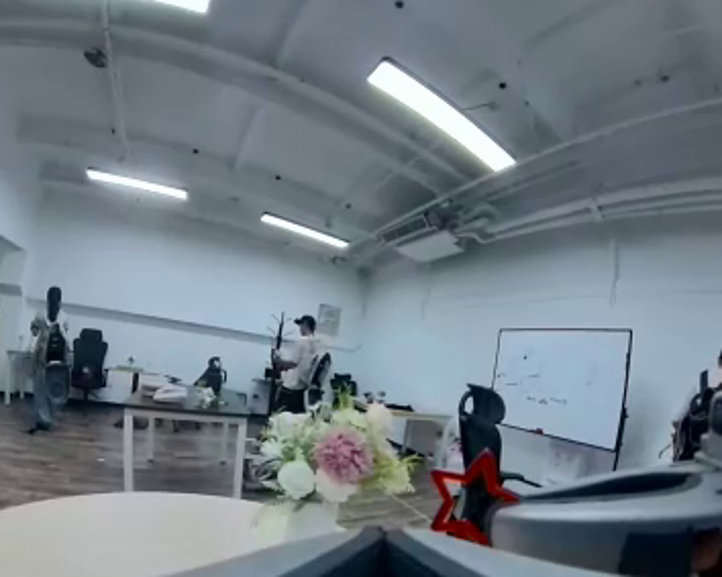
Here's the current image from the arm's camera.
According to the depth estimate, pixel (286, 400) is 10.3 feet from the camera.
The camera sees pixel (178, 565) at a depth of 1.2 feet.
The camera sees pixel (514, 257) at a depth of 10.8 feet.
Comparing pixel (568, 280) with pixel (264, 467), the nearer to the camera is pixel (264, 467).
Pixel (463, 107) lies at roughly 8.5 feet from the camera.
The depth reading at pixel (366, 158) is 11.5 feet.
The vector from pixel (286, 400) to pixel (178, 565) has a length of 9.5 feet.
